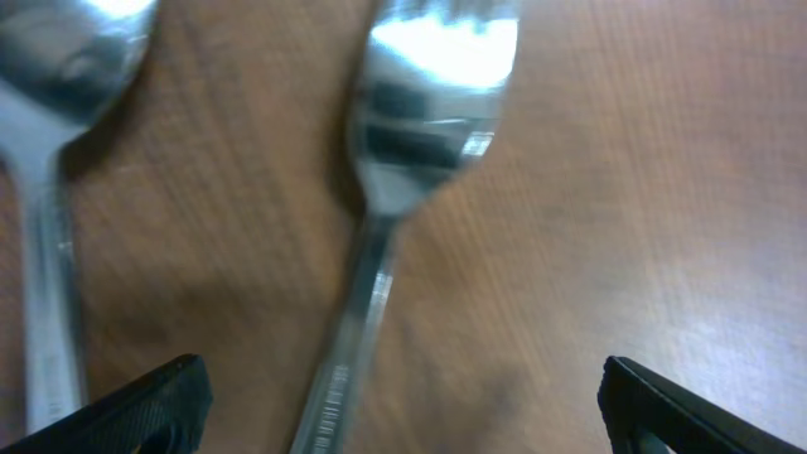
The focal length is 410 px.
Which way would a fan aimed from the spoon at column 51, row 76 at the metal fork at column 416, row 126 push the air, left or right as seen by the camera?
right

To keep a napkin apart from the spoon at column 51, row 76, which side of the photo, right or left, should it be placed on?
right

